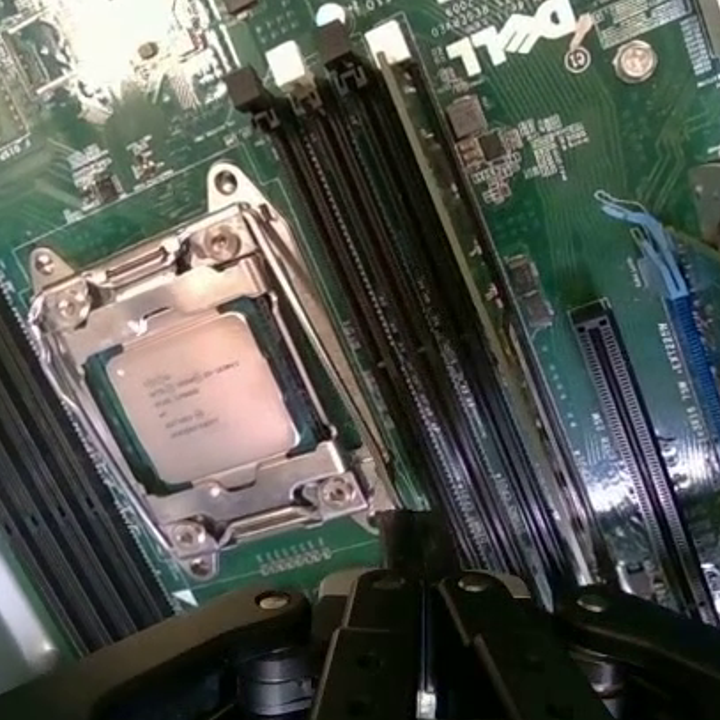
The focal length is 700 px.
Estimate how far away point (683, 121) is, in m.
0.14
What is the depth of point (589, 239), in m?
0.16
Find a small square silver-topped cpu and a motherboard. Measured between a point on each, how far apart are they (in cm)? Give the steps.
Small square silver-topped cpu: at (197, 391), depth ≈ 17.6 cm
Motherboard: at (257, 218), depth ≈ 16.5 cm
Difference across the image ≈ 4.5 cm
Depth difference = 17.6 - 16.5 = 1.1 cm
Distance = sqrt(difference across the image^2 + depth difference^2) = sqrt(4.5^2 + 1.1^2) = 4.6 cm
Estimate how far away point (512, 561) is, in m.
0.18
